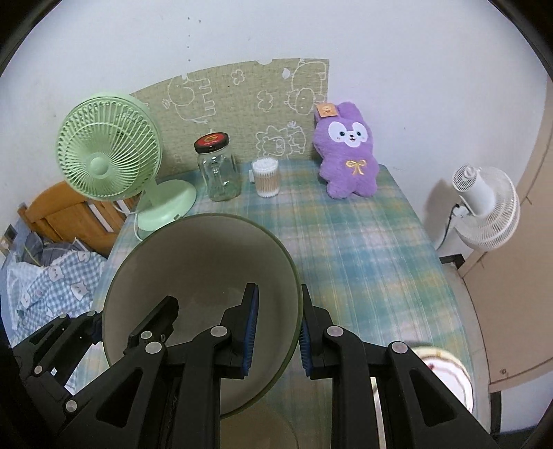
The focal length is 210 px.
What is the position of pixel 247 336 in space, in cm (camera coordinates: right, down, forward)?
(-1.1, 3.9, 7.7)

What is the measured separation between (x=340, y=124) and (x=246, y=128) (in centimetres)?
22.2

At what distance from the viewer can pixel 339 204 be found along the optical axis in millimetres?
430

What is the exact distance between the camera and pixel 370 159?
0.401 metres

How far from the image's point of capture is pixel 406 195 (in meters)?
0.633

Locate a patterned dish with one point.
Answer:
[446, 373]

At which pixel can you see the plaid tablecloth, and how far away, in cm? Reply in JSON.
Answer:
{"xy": [353, 249], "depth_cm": 35.7}

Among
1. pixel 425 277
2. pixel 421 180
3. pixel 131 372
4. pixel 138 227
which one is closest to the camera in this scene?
pixel 131 372

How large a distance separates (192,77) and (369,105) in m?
0.420

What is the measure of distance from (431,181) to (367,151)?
0.397 metres

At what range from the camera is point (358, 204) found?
42.8cm

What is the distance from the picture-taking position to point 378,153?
516mm

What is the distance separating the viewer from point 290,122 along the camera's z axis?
45.6cm

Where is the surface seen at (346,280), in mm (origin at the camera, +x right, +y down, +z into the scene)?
(114, 70, 321)

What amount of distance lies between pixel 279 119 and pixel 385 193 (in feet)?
1.004

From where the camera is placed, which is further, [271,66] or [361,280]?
[271,66]

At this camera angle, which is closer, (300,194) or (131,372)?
(131,372)

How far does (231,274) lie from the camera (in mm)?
153

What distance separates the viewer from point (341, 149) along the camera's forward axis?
393 mm
